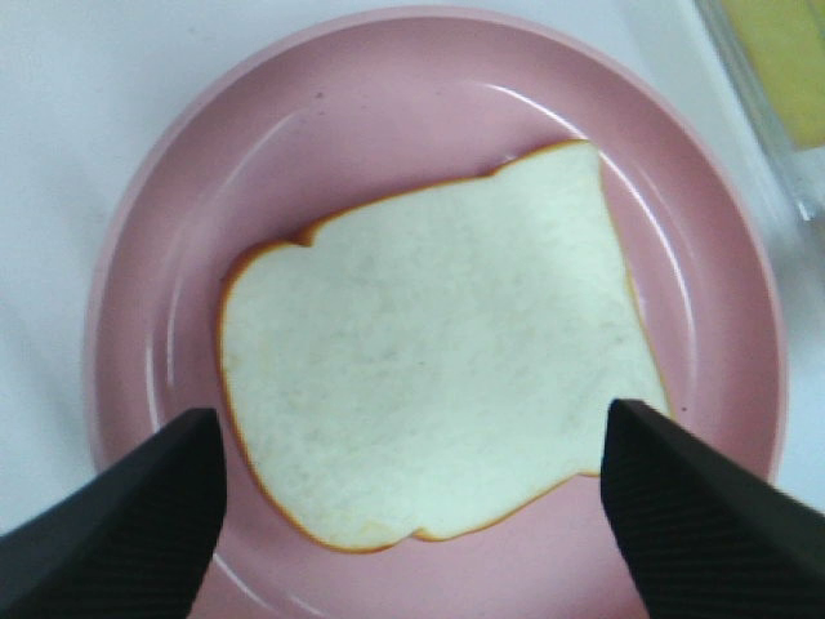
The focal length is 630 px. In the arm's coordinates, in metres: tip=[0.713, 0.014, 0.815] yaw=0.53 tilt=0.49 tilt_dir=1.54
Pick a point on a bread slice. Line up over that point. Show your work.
Bread slice: at (426, 361)
Spot straight below the gripper: (346, 402)
Gap right in the image ≈ 0.023 m
Gap up in the image ≈ 0.011 m
Image right, in the arm's axes = (cos(yaw), sin(yaw)) = (cos(0.53), sin(0.53)) = (0.863, 0.506)
Image up, in the arm's axes = (-sin(yaw), cos(yaw)) = (-0.506, 0.863)
Move = gap right × image right + gap up × image up = 0.023 × (0.863, 0.506) + 0.011 × (-0.506, 0.863) = (0.014, 0.021) m
Target = tip + move = (0.713, 0.014) + (0.014, 0.021) = (0.727, 0.035) m
Length of the move = √(0.014² + 0.021²) = 0.025 m
Already lined up (within 0.02 m)? 0.025 ≥ 0.02, so no
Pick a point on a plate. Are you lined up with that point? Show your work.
Plate: at (370, 106)
Spot straight below the gripper: (346, 402)
Gap right in the image ≈ 0.010 m
Gap up in the image ≈ 0.090 m
Image right, in the arm's axes = (cos(yaw), sin(yaw)) = (cos(0.53), sin(0.53)) = (0.863, 0.506)
Image up, in the arm's axes = (-sin(yaw), cos(yaw)) = (-0.506, 0.863)
Move = gap right × image right + gap up × image up = 0.010 × (0.863, 0.506) + 0.090 × (-0.506, 0.863) = (-0.037, 0.083) m
Target = tip + move = (0.713, 0.014) + (-0.037, 0.083) = (0.676, 0.097) m
Length of the move = √((-0.037)² + 0.083²) = 0.091 m
Lined up (within 0.02 m)? 0.091 ≥ 0.02, so no
